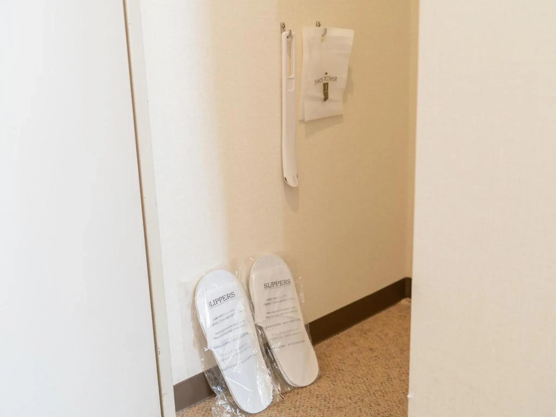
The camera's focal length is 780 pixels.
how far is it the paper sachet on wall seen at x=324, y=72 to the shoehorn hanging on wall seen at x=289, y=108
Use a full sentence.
distance from the paper sachet on wall seen at x=324, y=72 to the shoehorn hanging on wall seen at x=289, y=108 is roughly 12 cm
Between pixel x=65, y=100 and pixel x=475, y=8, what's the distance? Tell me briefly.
The distance from pixel x=65, y=100 to pixel x=475, y=8 is 59 cm.
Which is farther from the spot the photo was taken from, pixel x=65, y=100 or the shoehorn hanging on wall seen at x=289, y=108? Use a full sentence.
Given pixel x=65, y=100 and the shoehorn hanging on wall seen at x=289, y=108, the farther one from the lens is the shoehorn hanging on wall seen at x=289, y=108.
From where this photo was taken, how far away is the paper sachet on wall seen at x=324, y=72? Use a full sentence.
The paper sachet on wall seen at x=324, y=72 lies at roughly 156 cm from the camera.
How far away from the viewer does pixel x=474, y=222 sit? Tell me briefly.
The distance from the camera to pixel x=474, y=222 is 95 cm.
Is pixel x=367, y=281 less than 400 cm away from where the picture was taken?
yep
